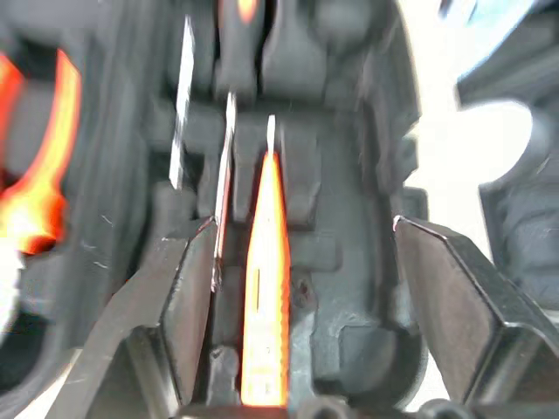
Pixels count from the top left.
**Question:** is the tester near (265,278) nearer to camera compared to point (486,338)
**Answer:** no

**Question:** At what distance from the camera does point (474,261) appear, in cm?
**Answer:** 7.5 cm

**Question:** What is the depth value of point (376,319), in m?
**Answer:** 0.169 m

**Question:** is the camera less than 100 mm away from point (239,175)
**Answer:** no

